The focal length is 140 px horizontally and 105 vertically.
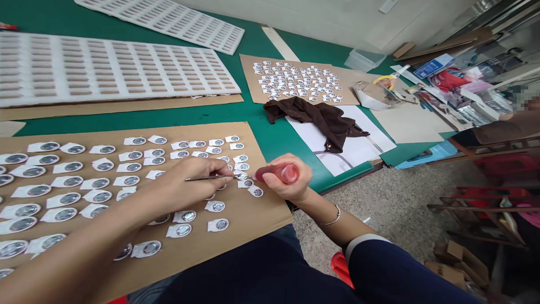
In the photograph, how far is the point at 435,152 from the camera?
1.386 m

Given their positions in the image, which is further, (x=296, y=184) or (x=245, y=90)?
(x=245, y=90)

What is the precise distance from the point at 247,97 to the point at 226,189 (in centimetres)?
33.8

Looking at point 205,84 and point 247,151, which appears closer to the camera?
point 247,151

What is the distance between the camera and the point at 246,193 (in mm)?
262

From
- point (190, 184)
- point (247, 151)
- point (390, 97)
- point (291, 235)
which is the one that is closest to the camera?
point (190, 184)

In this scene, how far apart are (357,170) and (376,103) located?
0.402 meters

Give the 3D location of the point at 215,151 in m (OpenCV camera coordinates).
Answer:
(-0.114, -0.003, 0.295)

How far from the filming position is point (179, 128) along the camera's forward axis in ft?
0.999

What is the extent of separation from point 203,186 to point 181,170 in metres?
0.034

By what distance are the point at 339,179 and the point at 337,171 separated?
0.026m

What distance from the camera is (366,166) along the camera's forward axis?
39.3 centimetres

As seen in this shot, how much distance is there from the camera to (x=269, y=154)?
32.6 cm

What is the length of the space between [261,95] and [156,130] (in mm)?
302

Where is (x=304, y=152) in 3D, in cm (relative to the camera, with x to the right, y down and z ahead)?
(9.0, 0.3, 35.3)

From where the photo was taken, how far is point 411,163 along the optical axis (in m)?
1.624

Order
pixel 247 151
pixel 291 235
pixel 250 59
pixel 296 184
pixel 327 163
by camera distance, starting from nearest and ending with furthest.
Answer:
1. pixel 296 184
2. pixel 247 151
3. pixel 327 163
4. pixel 291 235
5. pixel 250 59

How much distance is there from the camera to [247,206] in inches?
9.78

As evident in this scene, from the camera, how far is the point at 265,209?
0.254 m

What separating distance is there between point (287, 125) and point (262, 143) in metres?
0.117

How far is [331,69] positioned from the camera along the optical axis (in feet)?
1.881

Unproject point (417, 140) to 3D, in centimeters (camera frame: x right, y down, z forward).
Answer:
(62.9, -6.5, 55.0)
